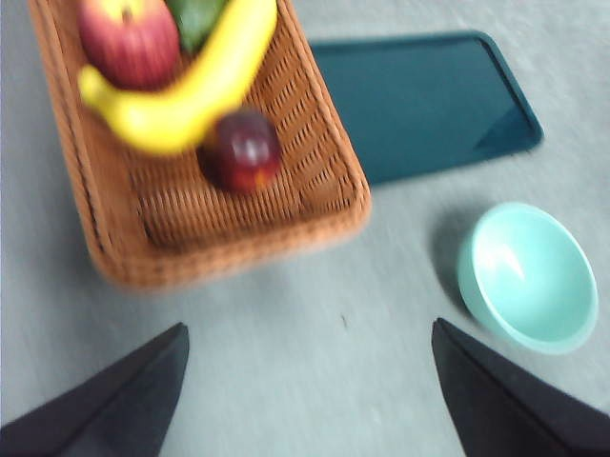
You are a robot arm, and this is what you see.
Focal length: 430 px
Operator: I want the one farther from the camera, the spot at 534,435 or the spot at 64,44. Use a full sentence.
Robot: Out of the spot at 534,435 and the spot at 64,44, the one further from the camera is the spot at 64,44.
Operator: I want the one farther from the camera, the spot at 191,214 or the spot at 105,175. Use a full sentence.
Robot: Out of the spot at 191,214 and the spot at 105,175, the one further from the camera is the spot at 191,214.
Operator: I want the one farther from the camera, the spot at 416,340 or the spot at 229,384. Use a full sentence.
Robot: Out of the spot at 416,340 and the spot at 229,384, the one further from the camera is the spot at 416,340.
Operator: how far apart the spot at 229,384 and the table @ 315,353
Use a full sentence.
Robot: Measured in 3D, the distance from the spot at 229,384 to the table @ 315,353 is 0.068 m.
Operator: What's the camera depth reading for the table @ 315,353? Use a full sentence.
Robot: The z-distance from the camera to the table @ 315,353 is 0.338 m.
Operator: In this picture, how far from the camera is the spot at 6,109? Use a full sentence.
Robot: Judging by eye, the spot at 6,109 is 0.335 m from the camera.
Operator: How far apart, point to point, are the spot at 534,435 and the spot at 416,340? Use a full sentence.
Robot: The spot at 534,435 and the spot at 416,340 are 0.303 m apart.
